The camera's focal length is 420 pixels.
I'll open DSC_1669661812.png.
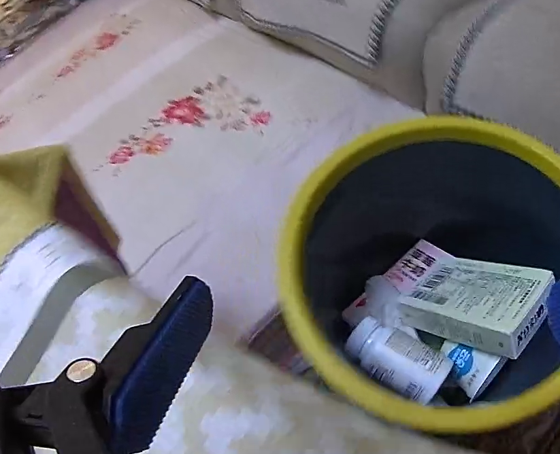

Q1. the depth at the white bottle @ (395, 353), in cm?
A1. 31.3 centimeters.

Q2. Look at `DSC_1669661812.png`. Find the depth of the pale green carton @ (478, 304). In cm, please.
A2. 29.2 centimeters.

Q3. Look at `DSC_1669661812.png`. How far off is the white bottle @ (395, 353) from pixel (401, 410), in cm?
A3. 10.9 centimeters.

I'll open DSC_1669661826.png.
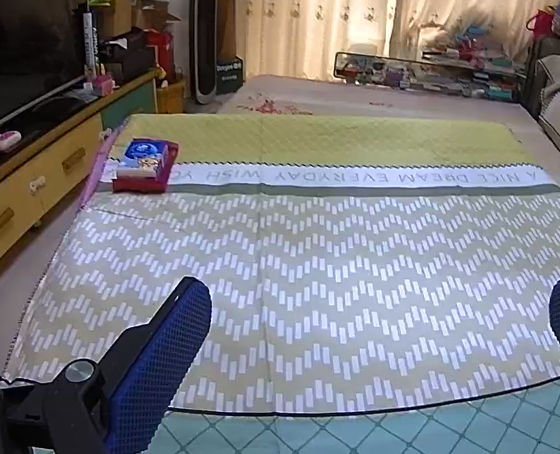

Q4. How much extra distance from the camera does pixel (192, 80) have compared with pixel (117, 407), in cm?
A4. 244.3 centimeters.

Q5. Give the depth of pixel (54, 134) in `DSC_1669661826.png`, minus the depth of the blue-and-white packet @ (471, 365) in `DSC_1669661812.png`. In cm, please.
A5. 118.9 centimeters.

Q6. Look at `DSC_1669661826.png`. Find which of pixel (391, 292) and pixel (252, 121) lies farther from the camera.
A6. Pixel (252, 121).

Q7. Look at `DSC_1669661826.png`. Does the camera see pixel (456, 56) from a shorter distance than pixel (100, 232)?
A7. No.

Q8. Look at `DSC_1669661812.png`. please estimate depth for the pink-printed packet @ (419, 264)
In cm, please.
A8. 39.7 centimeters.

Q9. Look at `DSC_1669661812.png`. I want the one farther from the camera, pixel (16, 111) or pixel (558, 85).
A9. Pixel (16, 111).

